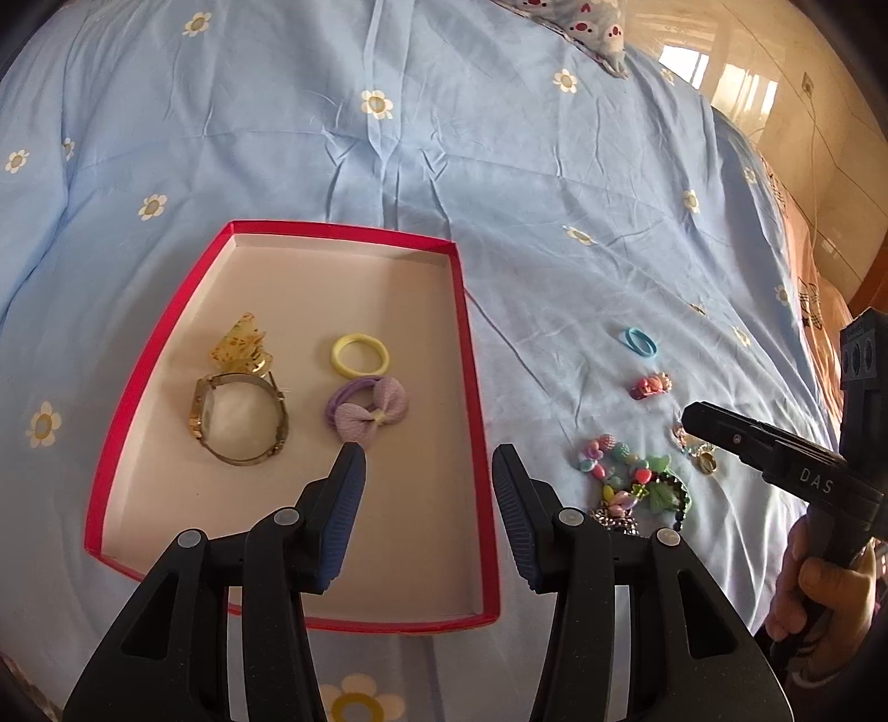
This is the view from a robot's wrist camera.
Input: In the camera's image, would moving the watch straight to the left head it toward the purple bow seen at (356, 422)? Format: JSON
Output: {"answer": "no"}
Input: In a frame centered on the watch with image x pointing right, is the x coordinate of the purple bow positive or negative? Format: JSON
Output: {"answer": "positive"}
